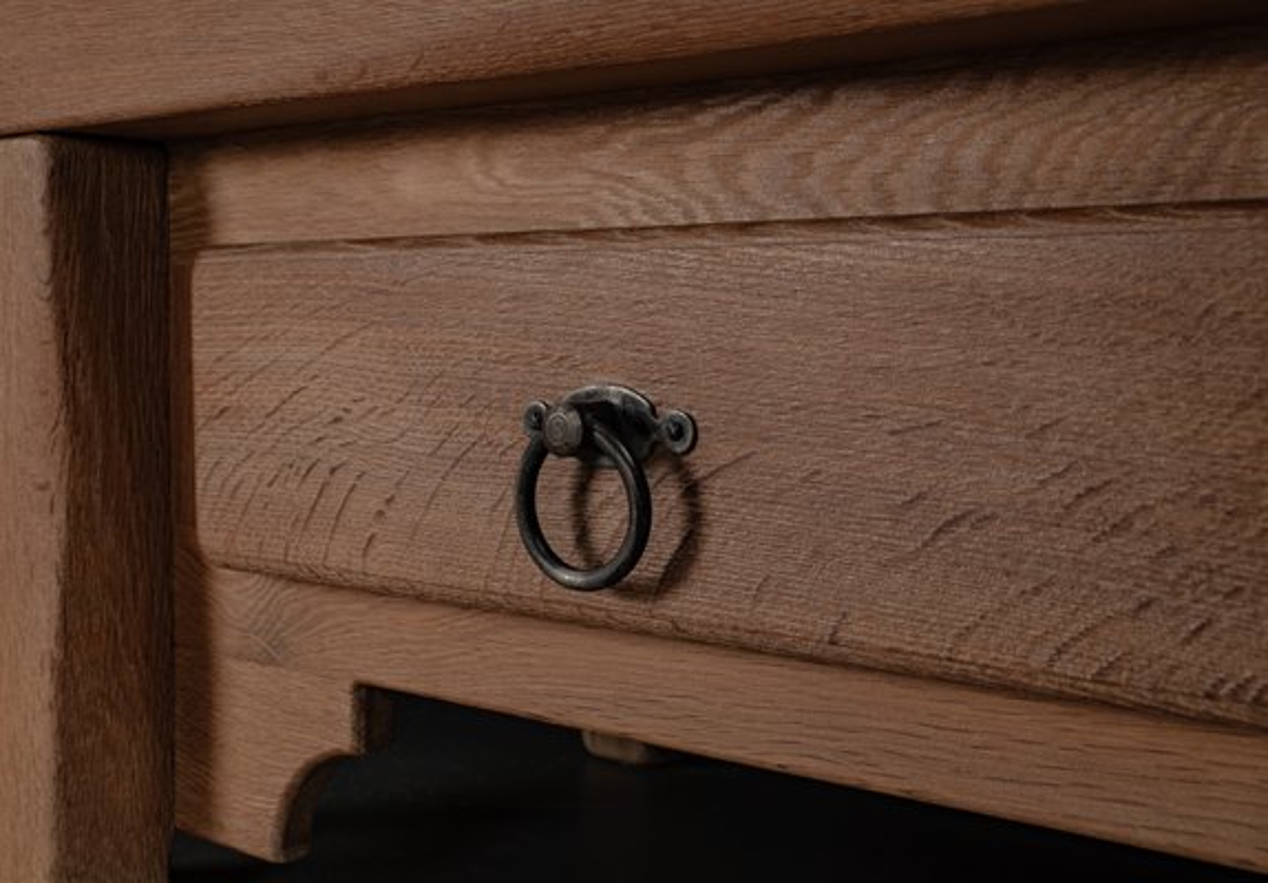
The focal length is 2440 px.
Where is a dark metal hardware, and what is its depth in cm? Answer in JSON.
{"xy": [601, 447], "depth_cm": 75.2}
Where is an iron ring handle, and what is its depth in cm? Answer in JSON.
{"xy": [630, 530], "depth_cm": 74.4}
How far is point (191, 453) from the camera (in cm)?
91.0
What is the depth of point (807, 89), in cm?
73.9
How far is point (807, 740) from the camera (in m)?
0.75
